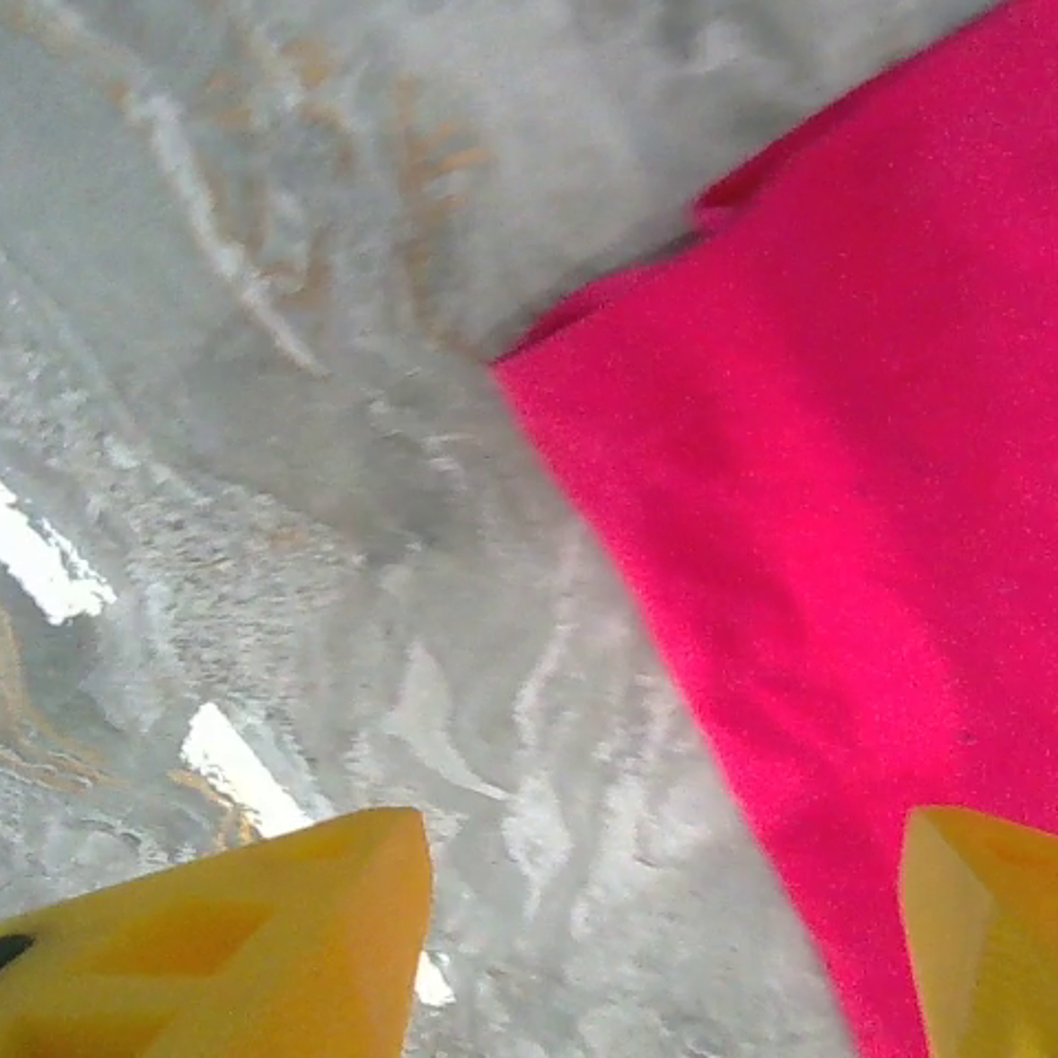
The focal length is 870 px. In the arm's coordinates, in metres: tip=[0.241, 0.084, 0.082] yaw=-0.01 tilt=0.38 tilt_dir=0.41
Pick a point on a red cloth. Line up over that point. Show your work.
Red cloth: at (957, 461)
Going straight down, the gripper lands at: (535, 624)
Offset right in the image ≈ 0.085 m
Offset up in the image ≈ 0.024 m
Image right, in the arm's axes = (cos(yaw), sin(yaw)) = (cos(-0.01), sin(-0.01)) = (1.000, -0.010)
Image up, in the arm's axes = (-sin(yaw), cos(yaw)) = (0.010, 1.000)
Move = offset right × image right + offset up × image up = 0.085 × (1.000, -0.010) + 0.024 × (0.010, 1.000) = (0.085, 0.023) m
Target = tip + move = (0.241, 0.084) + (0.085, 0.023) = (0.326, 0.107) m
Length of the move = √(0.085² + 0.023²) = 0.088 m
Lined up before moving (within 0.02 m)? 0.088 ≥ 0.02, so no
